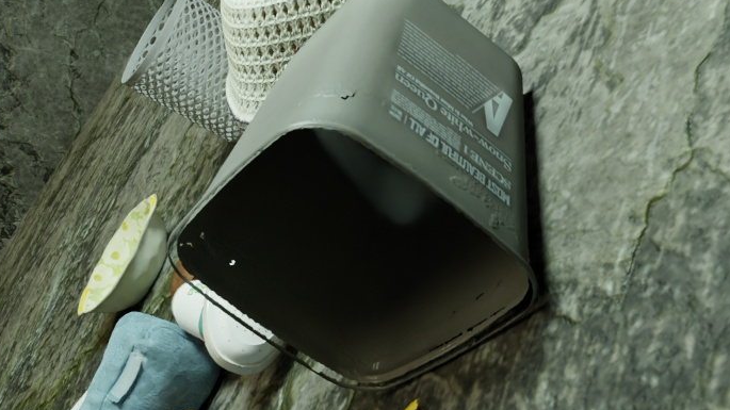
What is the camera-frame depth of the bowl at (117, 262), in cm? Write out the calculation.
Edge pixels: (154, 194), (87, 313)
True span across the line of sight ≈ 20.2 cm
Apparent span = √((154 − 87)² + (313 − 194)²) = 137 px
Focal length ≈ 980 px
Depth = focal length × true span ÷ apparent span = 980 × 20.2 ÷ 137 = 144.5 cm
